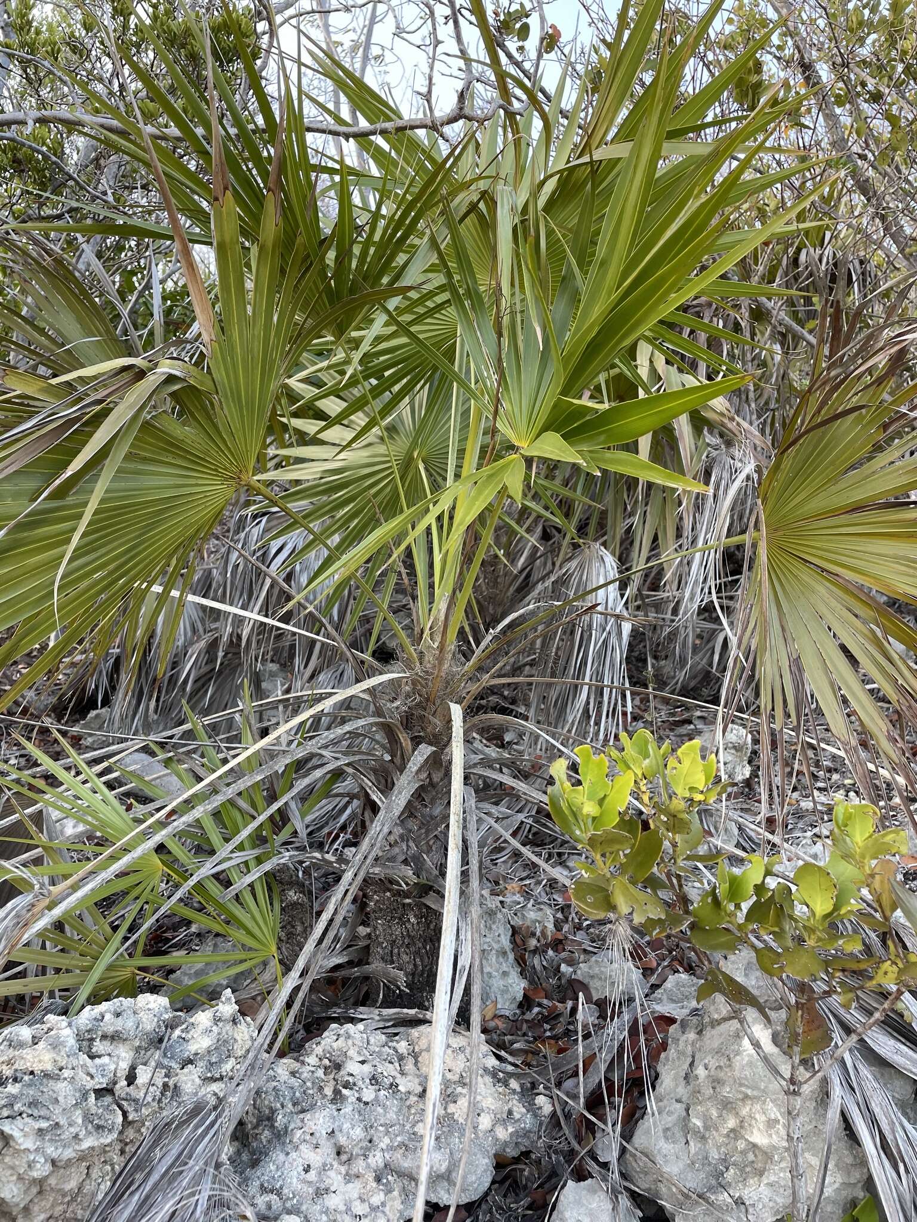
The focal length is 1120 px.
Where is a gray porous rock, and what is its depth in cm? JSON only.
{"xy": [498, 958], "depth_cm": 145.9}
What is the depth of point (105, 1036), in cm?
114.6
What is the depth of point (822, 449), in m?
1.304
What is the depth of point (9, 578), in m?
1.234
